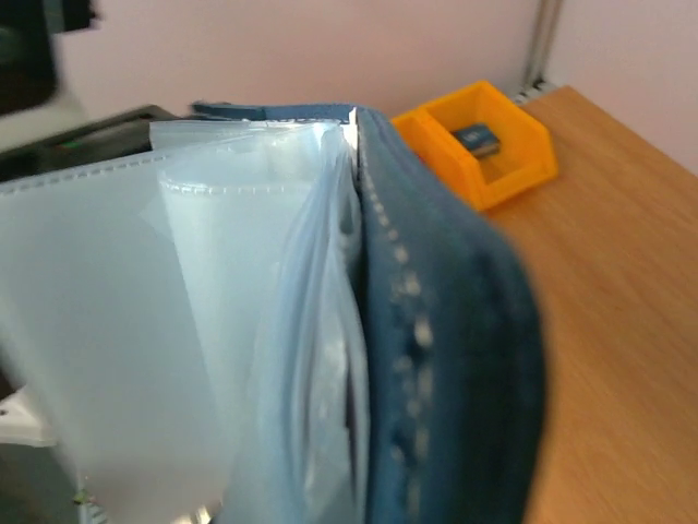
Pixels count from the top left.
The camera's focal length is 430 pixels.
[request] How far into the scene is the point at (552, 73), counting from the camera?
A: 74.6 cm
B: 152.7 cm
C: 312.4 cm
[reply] A
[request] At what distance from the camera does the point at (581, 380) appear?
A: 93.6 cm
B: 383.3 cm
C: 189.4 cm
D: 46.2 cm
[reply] D
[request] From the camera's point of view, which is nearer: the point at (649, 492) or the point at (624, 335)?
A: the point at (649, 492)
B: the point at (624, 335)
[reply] A
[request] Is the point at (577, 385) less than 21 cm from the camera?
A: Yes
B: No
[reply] B
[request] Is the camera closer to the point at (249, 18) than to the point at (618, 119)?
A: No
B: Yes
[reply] B
